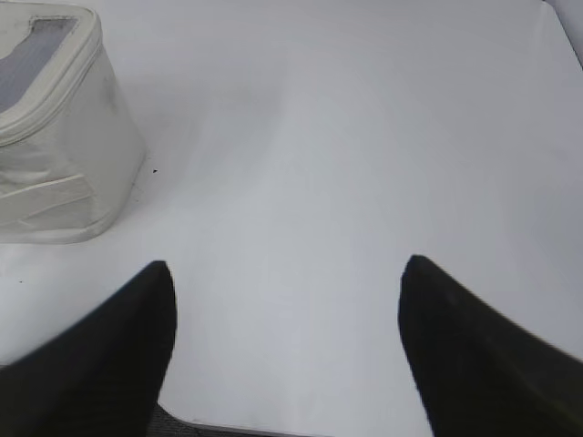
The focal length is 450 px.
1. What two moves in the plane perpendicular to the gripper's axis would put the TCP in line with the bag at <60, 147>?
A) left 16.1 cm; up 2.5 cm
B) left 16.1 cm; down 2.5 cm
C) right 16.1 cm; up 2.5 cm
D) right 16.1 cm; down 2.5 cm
B
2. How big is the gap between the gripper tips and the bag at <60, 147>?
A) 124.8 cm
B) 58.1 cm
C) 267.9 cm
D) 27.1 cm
D
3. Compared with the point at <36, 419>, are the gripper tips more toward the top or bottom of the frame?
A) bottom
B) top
B
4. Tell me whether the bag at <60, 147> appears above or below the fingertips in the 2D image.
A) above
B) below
A
